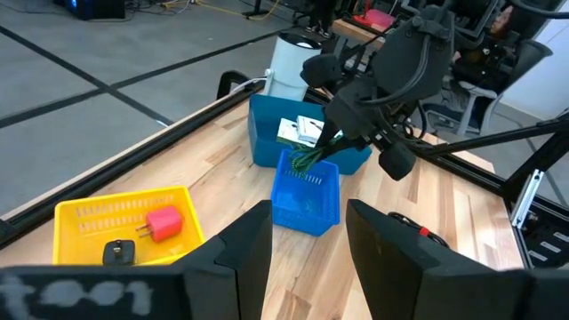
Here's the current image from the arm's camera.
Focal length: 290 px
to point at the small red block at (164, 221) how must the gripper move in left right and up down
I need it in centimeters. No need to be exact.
left: 18 centimetres, then down: 15 centimetres
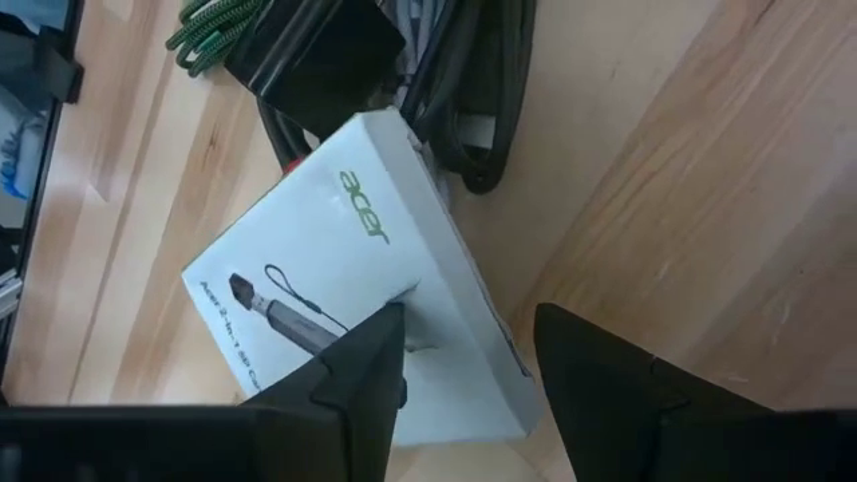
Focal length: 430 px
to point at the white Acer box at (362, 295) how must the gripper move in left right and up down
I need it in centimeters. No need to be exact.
left: 3 centimetres, then up: 1 centimetre
